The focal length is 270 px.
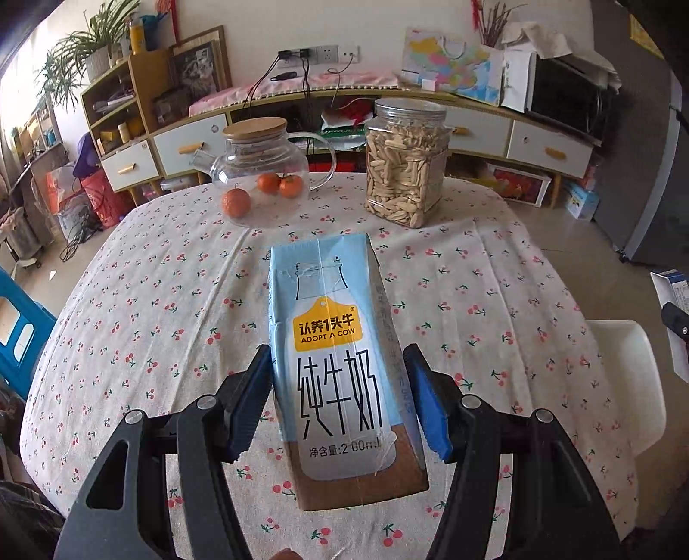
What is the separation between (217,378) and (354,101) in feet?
3.050

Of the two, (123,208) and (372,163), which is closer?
(372,163)

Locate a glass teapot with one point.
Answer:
(263,172)

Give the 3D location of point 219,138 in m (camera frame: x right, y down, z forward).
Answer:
(-0.451, -0.550, 0.813)

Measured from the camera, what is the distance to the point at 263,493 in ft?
0.450

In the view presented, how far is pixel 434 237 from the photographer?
0.302 metres

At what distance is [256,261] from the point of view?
291 mm

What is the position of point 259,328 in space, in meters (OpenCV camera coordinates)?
(-0.074, 0.040, 0.236)

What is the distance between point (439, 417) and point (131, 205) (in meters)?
1.662

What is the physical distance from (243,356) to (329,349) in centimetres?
14.8

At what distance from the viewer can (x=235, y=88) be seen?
746mm

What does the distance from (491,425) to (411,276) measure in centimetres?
21.5

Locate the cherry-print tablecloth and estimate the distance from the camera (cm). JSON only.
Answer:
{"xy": [142, 328], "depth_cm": 23.5}

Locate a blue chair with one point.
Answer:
(22, 332)

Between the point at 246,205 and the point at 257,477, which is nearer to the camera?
the point at 257,477

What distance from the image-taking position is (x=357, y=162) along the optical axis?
976mm

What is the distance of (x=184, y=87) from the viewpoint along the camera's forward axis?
0.801 meters

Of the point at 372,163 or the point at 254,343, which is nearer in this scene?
the point at 254,343

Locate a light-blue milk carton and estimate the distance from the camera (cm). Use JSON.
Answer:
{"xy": [340, 371], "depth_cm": 9.3}

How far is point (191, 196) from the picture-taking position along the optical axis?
43.2cm

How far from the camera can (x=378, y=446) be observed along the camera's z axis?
7.7cm
